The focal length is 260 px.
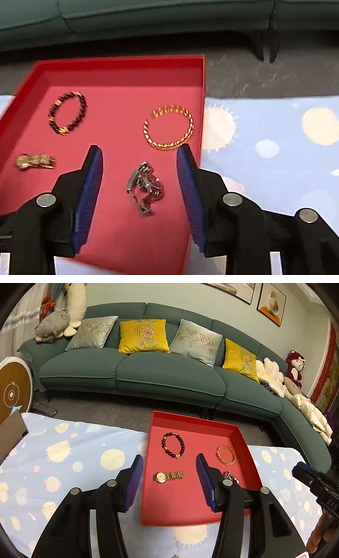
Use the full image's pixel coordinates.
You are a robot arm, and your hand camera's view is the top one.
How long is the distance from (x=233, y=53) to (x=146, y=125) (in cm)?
78.4

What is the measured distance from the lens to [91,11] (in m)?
0.72

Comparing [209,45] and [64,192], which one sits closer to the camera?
[64,192]

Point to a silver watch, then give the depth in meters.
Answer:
(146, 187), 0.235 meters

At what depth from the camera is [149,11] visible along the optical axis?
2.300 feet

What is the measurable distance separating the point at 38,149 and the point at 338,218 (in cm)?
34.3

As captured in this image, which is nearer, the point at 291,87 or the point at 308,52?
the point at 291,87

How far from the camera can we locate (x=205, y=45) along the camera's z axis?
1.01m

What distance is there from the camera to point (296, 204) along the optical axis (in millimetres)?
221

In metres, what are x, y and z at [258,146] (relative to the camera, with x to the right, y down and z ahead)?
(0.095, 0.012, 0.266)

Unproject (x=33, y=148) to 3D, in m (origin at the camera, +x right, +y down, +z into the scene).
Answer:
(-0.170, 0.021, 0.297)

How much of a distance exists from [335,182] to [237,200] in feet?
0.67

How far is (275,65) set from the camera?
88.8 cm

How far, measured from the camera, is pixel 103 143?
29.5cm

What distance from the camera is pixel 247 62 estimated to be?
915 millimetres

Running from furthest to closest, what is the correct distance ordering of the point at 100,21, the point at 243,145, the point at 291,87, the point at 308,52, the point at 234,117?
1. the point at 308,52
2. the point at 291,87
3. the point at 100,21
4. the point at 234,117
5. the point at 243,145

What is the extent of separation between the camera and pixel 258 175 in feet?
0.81

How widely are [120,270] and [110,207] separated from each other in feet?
0.22

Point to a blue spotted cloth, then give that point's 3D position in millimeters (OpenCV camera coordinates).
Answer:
(328,147), at (175, 20, 248)
